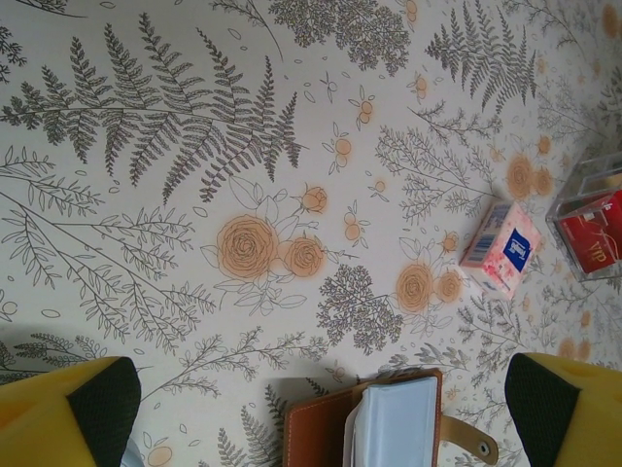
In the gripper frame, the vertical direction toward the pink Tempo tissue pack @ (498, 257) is down.
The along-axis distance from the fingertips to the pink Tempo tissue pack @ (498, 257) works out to 20.9 centimeters.
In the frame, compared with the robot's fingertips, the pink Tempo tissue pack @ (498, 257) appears higher.
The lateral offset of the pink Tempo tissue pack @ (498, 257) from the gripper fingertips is 15.3 centimeters to the right.
